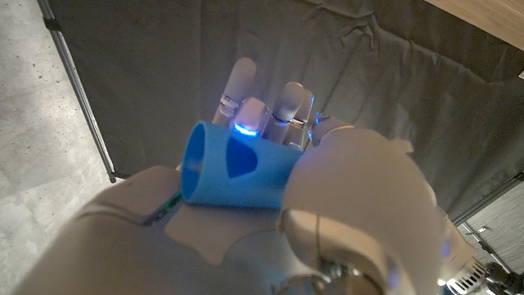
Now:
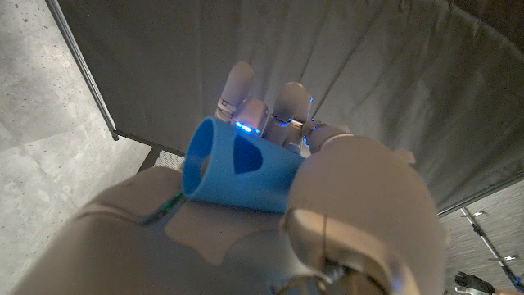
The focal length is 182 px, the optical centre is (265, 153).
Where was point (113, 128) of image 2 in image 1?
[111, 170]
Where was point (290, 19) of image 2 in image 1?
[279, 61]
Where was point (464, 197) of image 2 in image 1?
[463, 210]
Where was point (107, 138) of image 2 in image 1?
[104, 181]
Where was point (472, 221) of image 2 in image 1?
[478, 239]
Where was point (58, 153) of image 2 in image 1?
[53, 200]
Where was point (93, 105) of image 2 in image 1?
[93, 149]
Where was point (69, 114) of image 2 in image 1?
[68, 159]
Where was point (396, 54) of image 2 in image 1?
[374, 83]
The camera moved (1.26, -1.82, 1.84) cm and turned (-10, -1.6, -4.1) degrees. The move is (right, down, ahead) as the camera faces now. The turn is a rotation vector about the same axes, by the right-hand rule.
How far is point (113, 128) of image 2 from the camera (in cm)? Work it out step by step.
Same point in image 1: (111, 170)
Lens distortion: small
With the camera's turn undone = (111, 170) rotated by (10, 1.6, 4.1) degrees = (119, 127)
Parallax in x = 119 - 113 = 6 px, too small to triangulate
Depth by eye ~ 80.2 cm
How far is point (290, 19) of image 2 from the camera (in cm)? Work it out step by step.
Same point in image 1: (279, 61)
Lens distortion: small, but non-square pixels can throw off triangulation
Depth by eye ~ 42.2 cm
